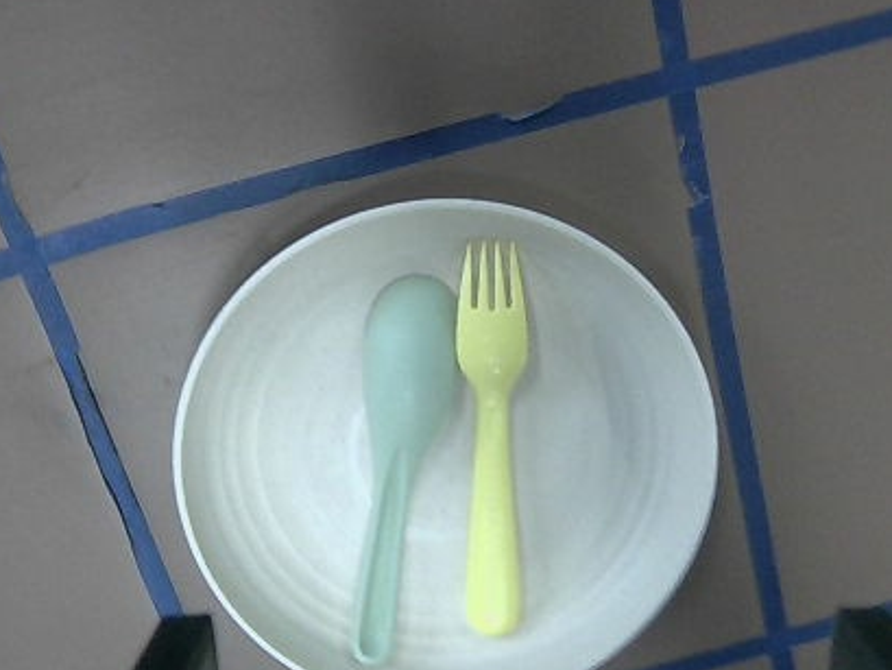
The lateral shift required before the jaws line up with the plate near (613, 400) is 0.05 m to the right.
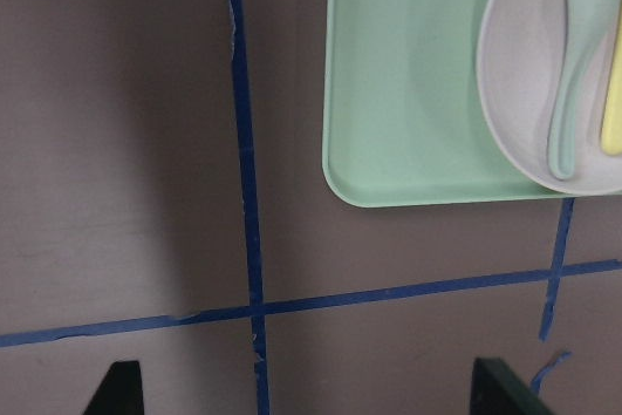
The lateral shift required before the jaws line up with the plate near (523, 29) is 0.15 m to the right.
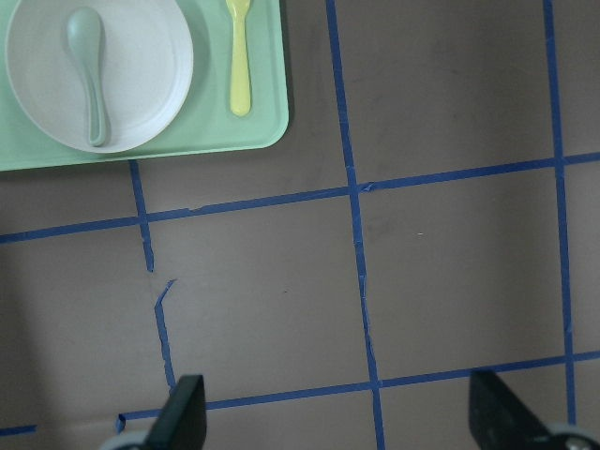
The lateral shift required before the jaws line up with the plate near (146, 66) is 0.19 m to the left.
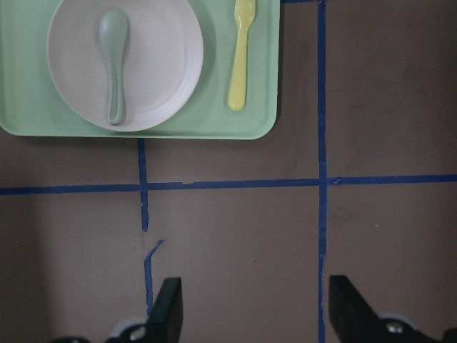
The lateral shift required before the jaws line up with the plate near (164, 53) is 0.10 m to the left.
